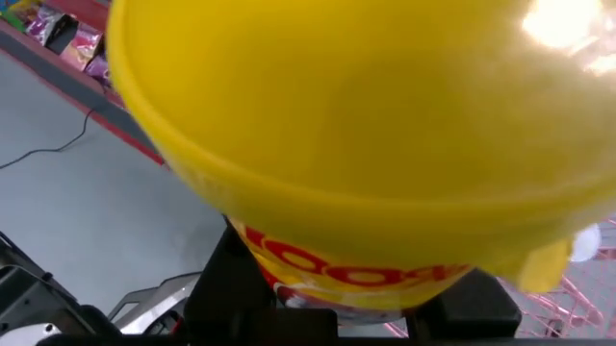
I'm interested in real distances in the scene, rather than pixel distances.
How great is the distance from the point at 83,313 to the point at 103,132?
121.0 centimetres

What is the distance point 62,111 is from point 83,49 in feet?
2.29

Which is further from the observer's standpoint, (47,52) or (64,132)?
(64,132)

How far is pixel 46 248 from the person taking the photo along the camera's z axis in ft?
4.04

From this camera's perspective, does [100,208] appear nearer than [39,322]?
No

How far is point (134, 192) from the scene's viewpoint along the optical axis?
4.184 feet

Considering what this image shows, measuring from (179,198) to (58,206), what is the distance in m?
0.51

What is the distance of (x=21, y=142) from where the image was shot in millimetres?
1418

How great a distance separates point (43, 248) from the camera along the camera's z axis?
4.036 feet

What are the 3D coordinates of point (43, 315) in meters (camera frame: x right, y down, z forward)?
(-0.304, 0.164, 0.374)

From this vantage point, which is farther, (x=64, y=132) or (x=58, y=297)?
(x=64, y=132)

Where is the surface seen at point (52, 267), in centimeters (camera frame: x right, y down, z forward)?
(-94.8, 34.7, 120.0)

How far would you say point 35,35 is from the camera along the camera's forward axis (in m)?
0.96

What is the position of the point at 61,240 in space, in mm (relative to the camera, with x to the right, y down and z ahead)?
(-946, 254, 1238)

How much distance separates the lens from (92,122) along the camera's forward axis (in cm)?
139.7

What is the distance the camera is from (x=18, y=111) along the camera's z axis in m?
1.47

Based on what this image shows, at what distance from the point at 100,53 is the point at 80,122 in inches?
25.30

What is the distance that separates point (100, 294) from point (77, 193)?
432 mm

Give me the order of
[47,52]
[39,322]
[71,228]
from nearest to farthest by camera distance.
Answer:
[39,322], [47,52], [71,228]

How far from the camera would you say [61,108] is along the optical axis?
1.45 m

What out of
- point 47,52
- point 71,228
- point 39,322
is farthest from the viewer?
point 71,228

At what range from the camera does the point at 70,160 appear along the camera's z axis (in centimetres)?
136.0

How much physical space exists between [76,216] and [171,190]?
0.40 meters
